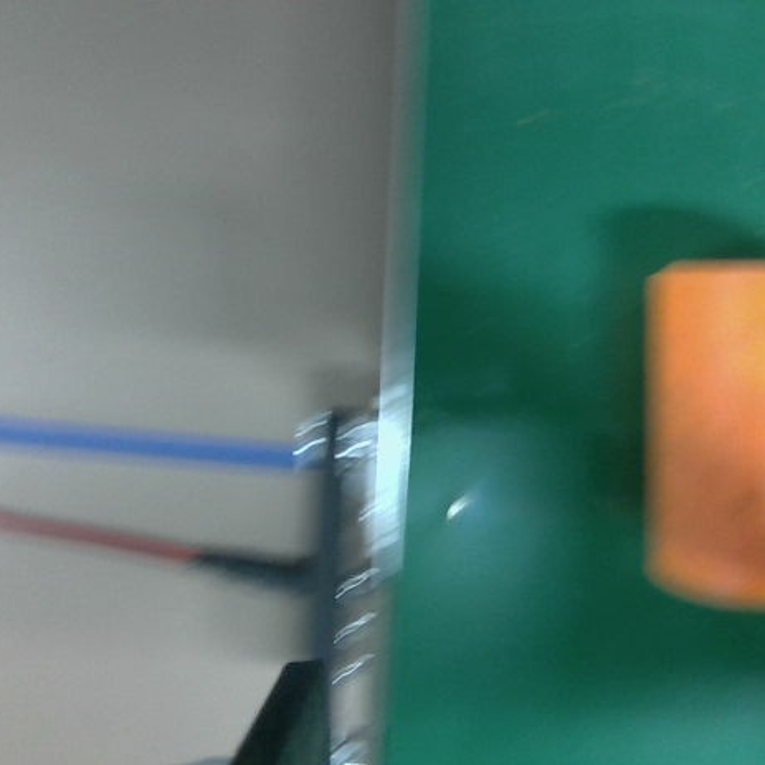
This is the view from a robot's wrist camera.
alignment move for the orange cylinder at (749, 364)? Tell me briefly.
Needs 5.5cm to the right and 6.1cm up to point at the orange cylinder at (749, 364).
Is the orange cylinder at (749, 364) beyond where the jaws end up after a 2cm advance along their pointing direction? (yes/no)
Yes.
